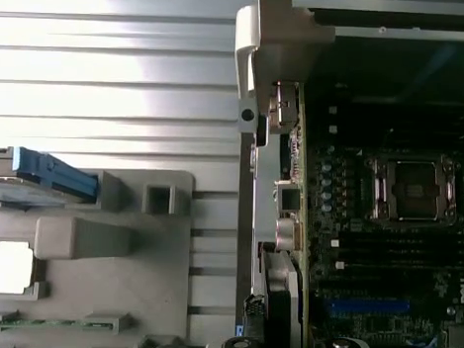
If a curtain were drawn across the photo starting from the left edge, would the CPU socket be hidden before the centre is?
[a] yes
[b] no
[b]

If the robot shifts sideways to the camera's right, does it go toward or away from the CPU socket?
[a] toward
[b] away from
[a]

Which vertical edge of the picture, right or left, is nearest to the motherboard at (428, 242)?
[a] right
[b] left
[a]

